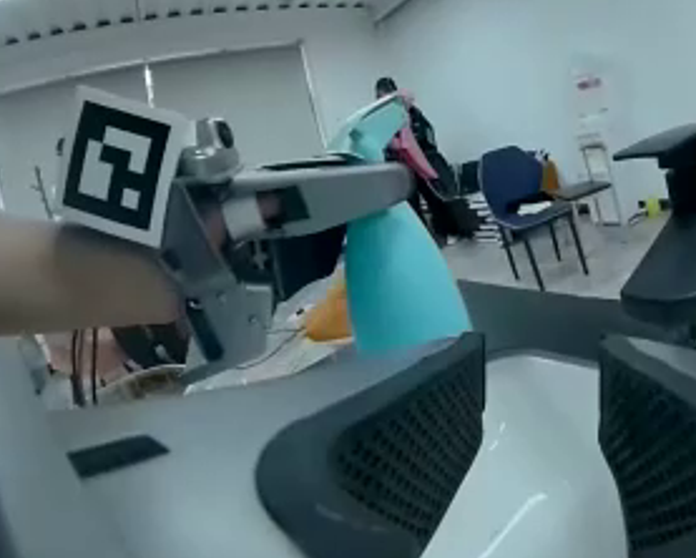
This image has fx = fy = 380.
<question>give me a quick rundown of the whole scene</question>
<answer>A teal spray bottle with a pink trigger is in the middle, next to a grey mechanical arm carrying a black and white square marker. Dark gripper parts fill the bottom and right edge. Behind them is a pale-walled room with a dark blue chair and a person in dark clothes.</answer>
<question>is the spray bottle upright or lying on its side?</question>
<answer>The spray bottle is upright.</answer>
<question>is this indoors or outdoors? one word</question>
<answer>Indoors</answer>
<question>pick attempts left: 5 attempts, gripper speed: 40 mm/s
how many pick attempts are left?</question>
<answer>There are 5 attempts left.</answer>
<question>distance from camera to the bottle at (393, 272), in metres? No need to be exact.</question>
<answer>0.2 meters.</answer>
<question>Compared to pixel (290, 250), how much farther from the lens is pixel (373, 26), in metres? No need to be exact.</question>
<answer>4.0 meters.</answer>
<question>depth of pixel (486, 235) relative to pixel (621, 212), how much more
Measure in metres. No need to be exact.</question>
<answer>1.2 meters.</answer>
